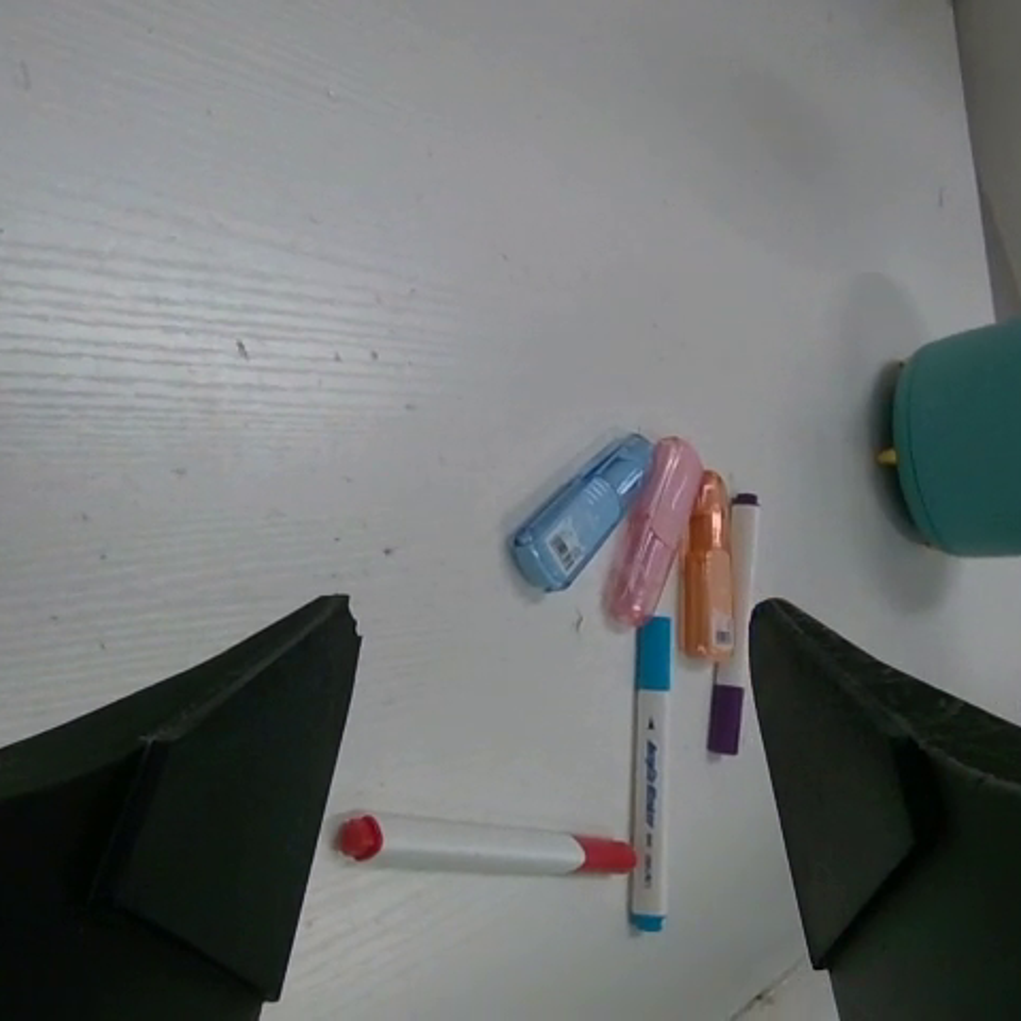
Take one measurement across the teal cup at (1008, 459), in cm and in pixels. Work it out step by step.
Physical size ~ 13.8 cm
Edges: (998, 323), (1015, 554)
Size in the image = sqrt((1015 - 998)**2 + (554 - 323)**2) = 232 px
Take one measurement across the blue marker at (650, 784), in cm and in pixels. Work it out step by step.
Physical size ~ 12.1 cm
Edges: (648, 930), (653, 618)
Size in the image = sqrt((653 - 648)**2 + (930 - 618)**2) = 312 px
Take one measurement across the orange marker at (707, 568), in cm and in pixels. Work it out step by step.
Physical size ~ 8.2 cm
Edges: (707, 473), (707, 658)
Size in the image = 658 - 473 = 185 px
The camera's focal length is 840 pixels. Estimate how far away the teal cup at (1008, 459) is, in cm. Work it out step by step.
Depth = focal length * physical size / size in the image = 840 * 13.8 / 232 = 50.0 cm
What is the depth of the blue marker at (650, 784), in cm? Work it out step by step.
Depth = focal length * physical size / size in the image = 840 * 12.1 / 312 = 32.6 cm
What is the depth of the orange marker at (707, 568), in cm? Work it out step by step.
Depth = focal length * physical size / size in the image = 840 * 8.2 / 185 = 37.2 cm
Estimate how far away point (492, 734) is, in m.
0.284
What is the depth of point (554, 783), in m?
0.302
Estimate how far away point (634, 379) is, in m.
0.359
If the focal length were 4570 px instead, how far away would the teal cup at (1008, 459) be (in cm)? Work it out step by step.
Depth = focal length * physical size / size in the image = 4570 * 13.8 / 232 = 271.8 cm
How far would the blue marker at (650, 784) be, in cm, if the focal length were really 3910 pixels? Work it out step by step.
Depth = focal length * physical size / size in the image = 3910 * 12.1 / 312 = 151.6 cm
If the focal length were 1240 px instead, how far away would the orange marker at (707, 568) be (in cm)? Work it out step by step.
Depth = focal length * physical size / size in the image = 1240 * 8.2 / 185 = 55.0 cm
